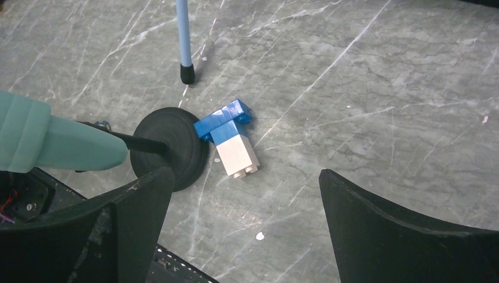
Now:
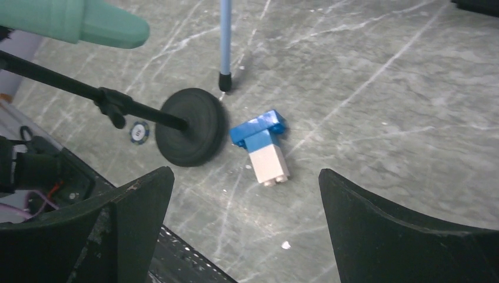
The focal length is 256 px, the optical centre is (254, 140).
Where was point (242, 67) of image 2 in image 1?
[205, 58]
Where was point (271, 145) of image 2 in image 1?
[238, 136]
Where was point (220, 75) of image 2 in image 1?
[182, 67]
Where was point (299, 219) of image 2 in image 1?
[272, 208]
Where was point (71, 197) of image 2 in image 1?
[28, 208]
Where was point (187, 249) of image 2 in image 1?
[159, 250]
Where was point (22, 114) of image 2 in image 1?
out of view
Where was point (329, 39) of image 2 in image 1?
[290, 25]
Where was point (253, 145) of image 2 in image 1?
[220, 138]
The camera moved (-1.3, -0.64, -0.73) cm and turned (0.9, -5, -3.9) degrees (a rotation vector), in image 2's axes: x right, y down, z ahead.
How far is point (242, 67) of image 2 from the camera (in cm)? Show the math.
Same point in image 1: (205, 58)
Lens distortion: small
Corrected for the turn = (205, 58) rotated by (-0.9, 5, 3.9) degrees = (233, 61)
Shift in x = 233 - 242 = -9 px, too small to triangulate
Depth ≈ 36.8 cm
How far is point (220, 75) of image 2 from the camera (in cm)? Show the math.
Same point in image 1: (182, 67)
Lens distortion: small
Corrected for the turn = (182, 67) rotated by (-0.9, 5, 3.9) degrees = (211, 69)
Shift in x = 211 - 220 = -9 px, too small to triangulate
Depth ≈ 34.9 cm
